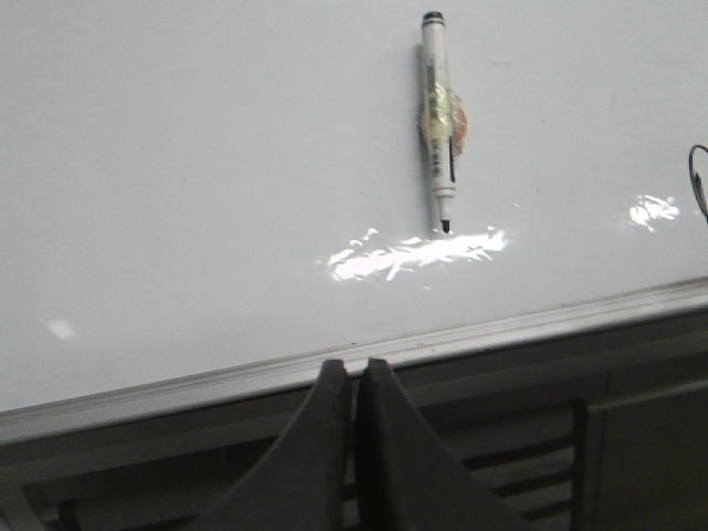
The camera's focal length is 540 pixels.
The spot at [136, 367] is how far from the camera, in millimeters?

About 325 mm from the camera.

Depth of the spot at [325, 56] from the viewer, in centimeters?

I'd say 35.6 cm.

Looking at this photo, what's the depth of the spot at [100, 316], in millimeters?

Somewhere near 327 mm.

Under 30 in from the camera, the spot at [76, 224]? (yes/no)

Yes

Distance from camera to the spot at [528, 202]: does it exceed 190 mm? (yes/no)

Yes

